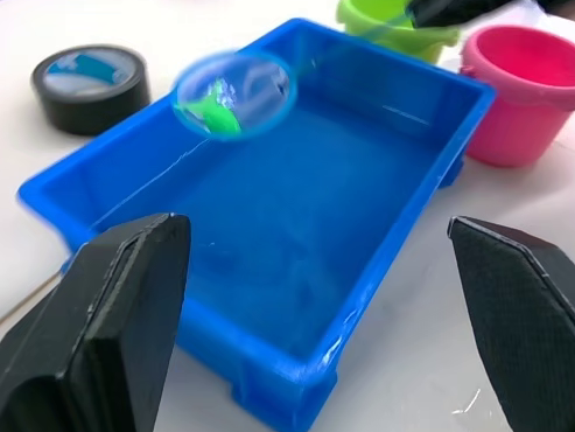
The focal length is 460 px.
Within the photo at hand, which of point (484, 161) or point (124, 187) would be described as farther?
point (484, 161)

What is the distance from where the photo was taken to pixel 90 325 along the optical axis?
5.9cm

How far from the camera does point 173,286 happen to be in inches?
3.29

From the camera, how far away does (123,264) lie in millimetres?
69

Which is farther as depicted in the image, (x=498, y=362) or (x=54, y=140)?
(x=54, y=140)

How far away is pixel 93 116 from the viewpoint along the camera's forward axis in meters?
0.33

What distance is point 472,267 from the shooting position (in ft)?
0.29

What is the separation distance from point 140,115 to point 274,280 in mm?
125

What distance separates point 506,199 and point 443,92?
0.321ft

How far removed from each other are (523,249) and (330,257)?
0.21 meters

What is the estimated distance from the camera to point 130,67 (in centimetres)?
36.6

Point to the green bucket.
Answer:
(384, 12)

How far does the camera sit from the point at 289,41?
360mm

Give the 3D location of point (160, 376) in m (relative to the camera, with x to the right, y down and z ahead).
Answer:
(-0.021, 0.026, 0.075)

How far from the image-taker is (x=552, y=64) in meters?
0.35

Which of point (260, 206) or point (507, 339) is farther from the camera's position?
point (260, 206)

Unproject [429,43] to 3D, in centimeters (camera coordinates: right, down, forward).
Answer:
(10.9, -13.2, 34.2)

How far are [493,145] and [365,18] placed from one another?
14.2 cm
